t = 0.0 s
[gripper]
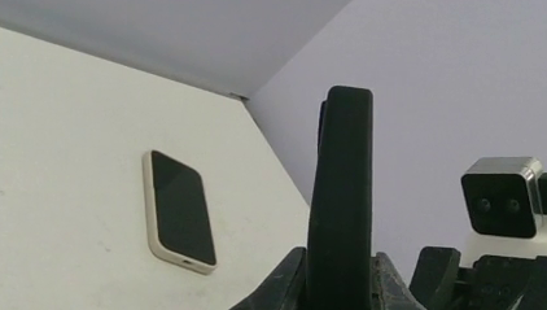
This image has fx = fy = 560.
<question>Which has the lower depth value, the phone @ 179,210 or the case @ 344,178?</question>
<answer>The case is nearer.</answer>
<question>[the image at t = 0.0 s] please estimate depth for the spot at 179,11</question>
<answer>Roughly 0.78 m.</answer>
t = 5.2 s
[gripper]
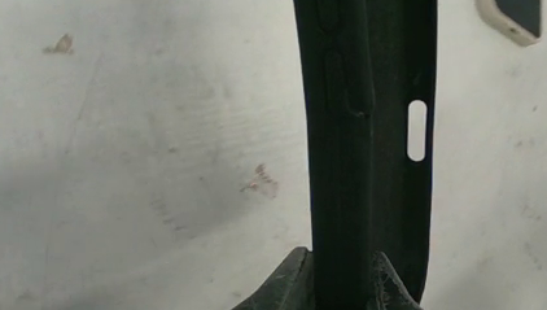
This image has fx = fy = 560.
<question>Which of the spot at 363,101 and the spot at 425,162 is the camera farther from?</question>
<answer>It's the spot at 425,162.</answer>
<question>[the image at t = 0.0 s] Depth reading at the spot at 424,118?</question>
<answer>Looks like 0.84 m.</answer>
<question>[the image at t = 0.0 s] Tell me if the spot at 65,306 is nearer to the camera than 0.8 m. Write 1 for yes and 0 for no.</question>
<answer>1</answer>
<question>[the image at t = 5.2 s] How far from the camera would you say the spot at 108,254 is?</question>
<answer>Maybe 0.21 m.</answer>
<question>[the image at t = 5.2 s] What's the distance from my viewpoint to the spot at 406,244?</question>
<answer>Its depth is about 0.17 m.</answer>
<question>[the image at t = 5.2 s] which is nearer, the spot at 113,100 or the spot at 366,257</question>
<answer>Pretty sure it's the spot at 366,257.</answer>
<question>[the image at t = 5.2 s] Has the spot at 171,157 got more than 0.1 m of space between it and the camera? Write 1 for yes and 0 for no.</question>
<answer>1</answer>
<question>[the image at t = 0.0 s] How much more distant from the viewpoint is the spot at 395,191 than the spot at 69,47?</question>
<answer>Looks like 0.12 m.</answer>
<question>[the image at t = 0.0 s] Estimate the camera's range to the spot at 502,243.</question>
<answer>I'd estimate 0.30 m.</answer>
